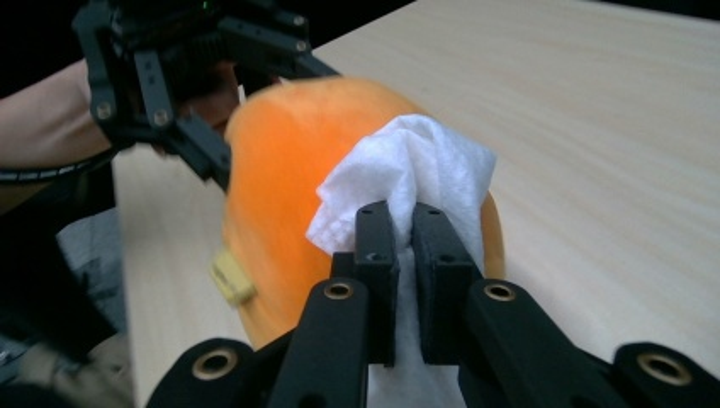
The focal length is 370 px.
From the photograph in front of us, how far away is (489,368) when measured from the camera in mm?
63

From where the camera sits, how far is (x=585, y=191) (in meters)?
0.26

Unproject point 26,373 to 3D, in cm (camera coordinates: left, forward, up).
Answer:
(29.4, 32.5, -14.9)

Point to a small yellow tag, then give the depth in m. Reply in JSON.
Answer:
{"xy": [231, 276], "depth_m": 0.120}

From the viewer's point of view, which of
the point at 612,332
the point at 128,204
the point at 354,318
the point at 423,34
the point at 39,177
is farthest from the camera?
the point at 423,34

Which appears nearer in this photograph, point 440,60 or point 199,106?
point 199,106

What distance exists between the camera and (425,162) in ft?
0.39

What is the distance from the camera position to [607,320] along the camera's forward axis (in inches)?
7.90

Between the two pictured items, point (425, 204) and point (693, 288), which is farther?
point (693, 288)

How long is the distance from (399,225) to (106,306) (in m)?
1.42

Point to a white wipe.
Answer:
(416, 170)

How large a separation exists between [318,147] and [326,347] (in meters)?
0.08

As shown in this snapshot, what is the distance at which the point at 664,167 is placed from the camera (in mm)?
261

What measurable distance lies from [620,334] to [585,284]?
0.03 m

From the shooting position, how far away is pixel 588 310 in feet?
0.68

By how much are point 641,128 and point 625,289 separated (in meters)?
0.15

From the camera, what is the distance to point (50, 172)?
27.3 cm

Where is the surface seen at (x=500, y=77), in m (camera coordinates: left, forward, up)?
(-0.149, 0.386, 0.135)

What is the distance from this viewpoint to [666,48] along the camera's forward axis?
354 mm
